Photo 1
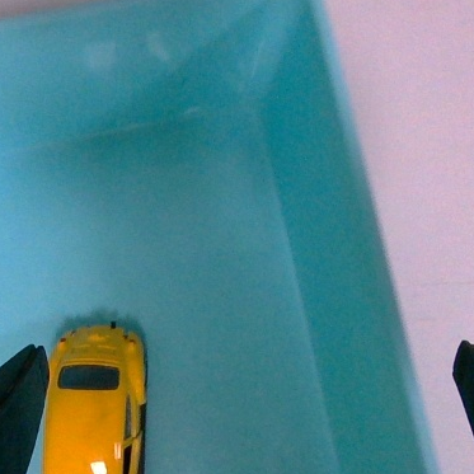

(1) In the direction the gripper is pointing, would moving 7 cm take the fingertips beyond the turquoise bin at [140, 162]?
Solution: No
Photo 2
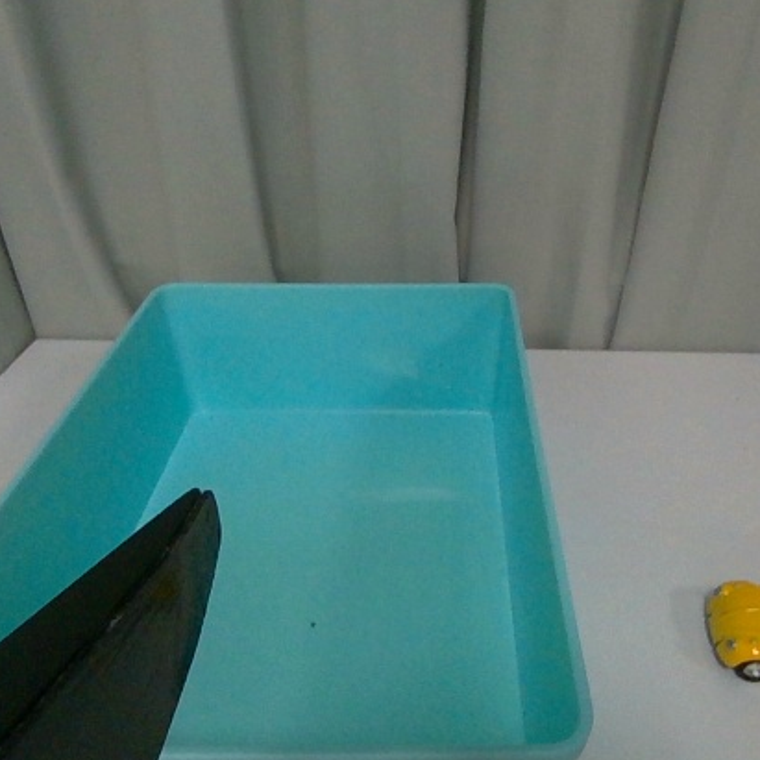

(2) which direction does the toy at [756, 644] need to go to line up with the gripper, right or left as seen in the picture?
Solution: left
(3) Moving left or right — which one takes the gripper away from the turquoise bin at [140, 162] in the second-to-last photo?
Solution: right
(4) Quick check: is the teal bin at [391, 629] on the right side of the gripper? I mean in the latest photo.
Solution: No
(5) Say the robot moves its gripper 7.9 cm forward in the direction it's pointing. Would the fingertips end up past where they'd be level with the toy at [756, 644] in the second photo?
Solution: No
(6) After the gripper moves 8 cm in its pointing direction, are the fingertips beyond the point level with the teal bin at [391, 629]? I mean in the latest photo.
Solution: No
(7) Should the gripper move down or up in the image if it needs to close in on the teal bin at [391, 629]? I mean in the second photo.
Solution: down
